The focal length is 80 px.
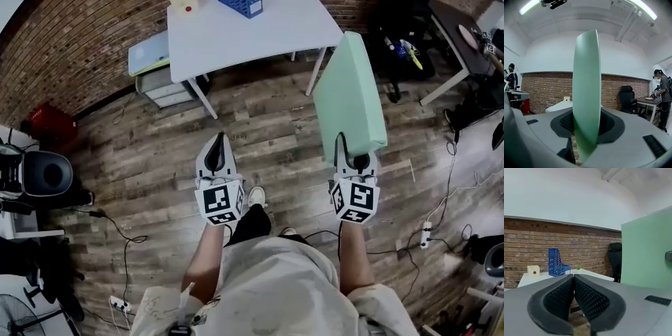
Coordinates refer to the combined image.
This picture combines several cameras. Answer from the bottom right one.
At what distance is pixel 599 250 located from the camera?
1.54 meters

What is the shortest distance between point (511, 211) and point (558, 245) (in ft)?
2.52

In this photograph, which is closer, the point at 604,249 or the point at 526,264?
the point at 526,264

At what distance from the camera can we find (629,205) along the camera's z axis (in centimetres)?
216.8

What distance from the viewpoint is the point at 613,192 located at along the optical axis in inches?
68.39

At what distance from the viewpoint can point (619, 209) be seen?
5.894ft

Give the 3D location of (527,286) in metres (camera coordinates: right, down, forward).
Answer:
(-0.059, 0.039, 0.068)

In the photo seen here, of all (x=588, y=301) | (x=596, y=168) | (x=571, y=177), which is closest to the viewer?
(x=588, y=301)

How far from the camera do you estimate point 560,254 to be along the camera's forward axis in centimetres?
111.0

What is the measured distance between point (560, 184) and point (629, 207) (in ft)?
7.04

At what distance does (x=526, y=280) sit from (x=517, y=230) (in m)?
0.64

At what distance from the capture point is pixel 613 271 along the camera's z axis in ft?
4.95

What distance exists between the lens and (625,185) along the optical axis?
7.278 ft

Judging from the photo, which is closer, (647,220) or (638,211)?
(647,220)

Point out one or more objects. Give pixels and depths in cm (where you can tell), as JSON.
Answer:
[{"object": "folder", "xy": [652, 247]}, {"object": "file holder", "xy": [556, 263], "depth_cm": 85.7}]

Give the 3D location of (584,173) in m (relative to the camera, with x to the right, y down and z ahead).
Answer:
(-0.019, -1.612, 1.188)

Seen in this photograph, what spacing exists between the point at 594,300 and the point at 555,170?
166.1cm

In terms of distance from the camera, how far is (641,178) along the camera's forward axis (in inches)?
72.95
